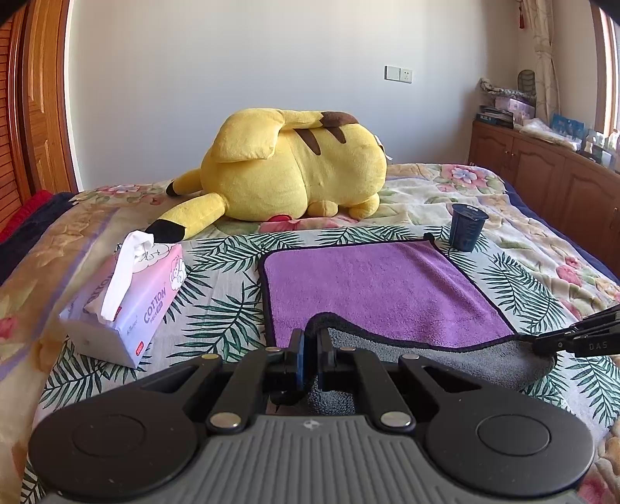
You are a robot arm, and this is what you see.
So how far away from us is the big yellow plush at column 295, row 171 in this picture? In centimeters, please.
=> 52.0 cm.
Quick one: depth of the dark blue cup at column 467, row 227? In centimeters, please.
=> The depth is 41.8 cm.
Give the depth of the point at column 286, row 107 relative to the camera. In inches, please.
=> I'd say 52.4 in.
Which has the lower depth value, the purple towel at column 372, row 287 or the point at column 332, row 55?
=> Closer: the purple towel at column 372, row 287
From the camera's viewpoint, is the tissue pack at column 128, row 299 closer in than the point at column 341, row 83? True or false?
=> true
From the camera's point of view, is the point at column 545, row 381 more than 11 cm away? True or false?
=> true
